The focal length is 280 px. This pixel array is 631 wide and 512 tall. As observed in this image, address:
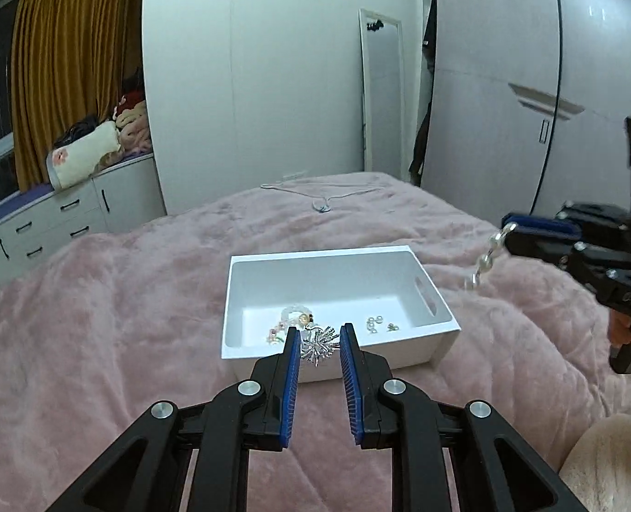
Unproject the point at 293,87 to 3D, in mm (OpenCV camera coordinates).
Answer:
(-113, -860, 1253)

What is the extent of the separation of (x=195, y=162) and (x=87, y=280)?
862 mm

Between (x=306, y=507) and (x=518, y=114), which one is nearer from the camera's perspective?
(x=306, y=507)

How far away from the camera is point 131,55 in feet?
3.898

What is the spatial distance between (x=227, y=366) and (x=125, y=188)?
136.4 centimetres

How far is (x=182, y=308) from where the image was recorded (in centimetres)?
43.5

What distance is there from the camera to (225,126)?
1.146 metres

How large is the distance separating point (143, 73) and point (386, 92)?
1.440 m

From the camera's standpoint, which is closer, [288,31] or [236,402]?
[236,402]

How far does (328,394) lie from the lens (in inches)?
13.36

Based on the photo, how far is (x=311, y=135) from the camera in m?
1.467

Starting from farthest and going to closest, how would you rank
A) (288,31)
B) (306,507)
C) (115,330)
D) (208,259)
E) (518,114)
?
1. (518,114)
2. (288,31)
3. (208,259)
4. (115,330)
5. (306,507)

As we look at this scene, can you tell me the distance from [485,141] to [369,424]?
193.0cm

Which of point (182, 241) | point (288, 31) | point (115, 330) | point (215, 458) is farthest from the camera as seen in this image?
point (288, 31)

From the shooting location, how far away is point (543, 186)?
48.15 inches

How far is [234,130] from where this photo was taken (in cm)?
118.3

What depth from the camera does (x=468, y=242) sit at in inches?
23.62

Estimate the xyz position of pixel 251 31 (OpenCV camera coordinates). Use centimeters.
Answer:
(-29.0, -103.1, 97.0)

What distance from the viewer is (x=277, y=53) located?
1.102 m

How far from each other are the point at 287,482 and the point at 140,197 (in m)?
1.538

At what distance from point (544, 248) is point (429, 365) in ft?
1.011

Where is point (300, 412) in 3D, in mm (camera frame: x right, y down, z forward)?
(-19, 197, 317)
